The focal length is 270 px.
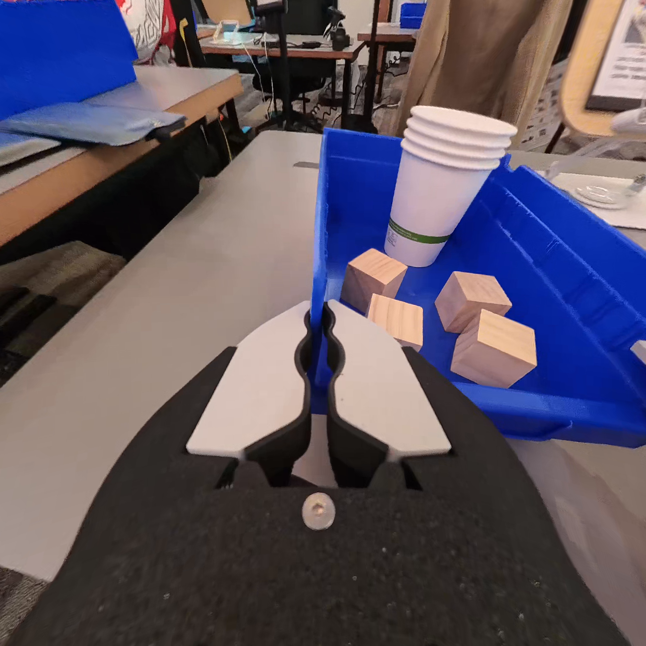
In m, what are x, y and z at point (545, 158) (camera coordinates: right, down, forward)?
(0.446, -0.329, 0.542)

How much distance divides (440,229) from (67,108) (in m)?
0.47

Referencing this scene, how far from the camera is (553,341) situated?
21.5cm

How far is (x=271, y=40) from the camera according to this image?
1.80 meters

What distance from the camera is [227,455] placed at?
2.44 inches

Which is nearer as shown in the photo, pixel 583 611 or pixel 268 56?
pixel 583 611

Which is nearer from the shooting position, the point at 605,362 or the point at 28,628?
the point at 28,628

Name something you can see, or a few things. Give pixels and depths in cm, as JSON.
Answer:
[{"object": "blue plastic bin", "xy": [545, 244], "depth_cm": 23.7}, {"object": "blue sheet", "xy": [87, 118], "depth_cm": 30.5}, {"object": "grey table", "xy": [175, 314], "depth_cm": 28.3}]

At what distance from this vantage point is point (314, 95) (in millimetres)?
2946

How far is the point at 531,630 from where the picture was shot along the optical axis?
0.121ft

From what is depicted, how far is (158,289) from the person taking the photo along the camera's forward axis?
0.31m

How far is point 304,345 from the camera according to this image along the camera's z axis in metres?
0.10

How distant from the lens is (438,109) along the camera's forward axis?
239mm

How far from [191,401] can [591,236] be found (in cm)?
28.6

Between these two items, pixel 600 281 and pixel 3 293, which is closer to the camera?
pixel 600 281

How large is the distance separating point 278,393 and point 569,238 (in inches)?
10.69

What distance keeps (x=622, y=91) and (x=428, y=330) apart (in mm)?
340

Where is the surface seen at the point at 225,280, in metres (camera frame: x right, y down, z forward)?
(-0.113, -0.050, 0.317)
